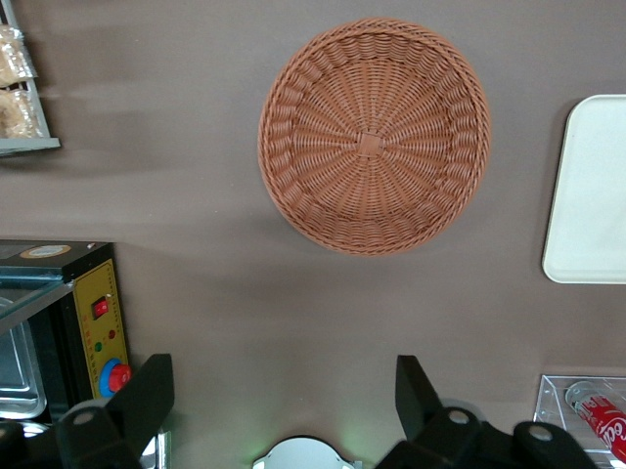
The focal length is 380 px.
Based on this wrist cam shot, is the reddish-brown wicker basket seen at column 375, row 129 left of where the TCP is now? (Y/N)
N

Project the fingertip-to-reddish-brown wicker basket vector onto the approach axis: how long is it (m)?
0.381m

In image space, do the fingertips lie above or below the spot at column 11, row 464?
Above

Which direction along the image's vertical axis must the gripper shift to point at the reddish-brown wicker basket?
Up

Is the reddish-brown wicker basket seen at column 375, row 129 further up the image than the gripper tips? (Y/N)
Y

